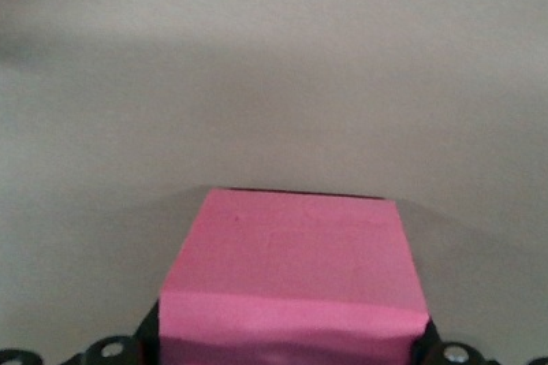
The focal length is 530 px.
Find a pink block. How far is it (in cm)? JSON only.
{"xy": [294, 313], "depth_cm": 11.5}
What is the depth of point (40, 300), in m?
0.189
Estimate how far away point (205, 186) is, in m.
0.176
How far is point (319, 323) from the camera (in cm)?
11.6
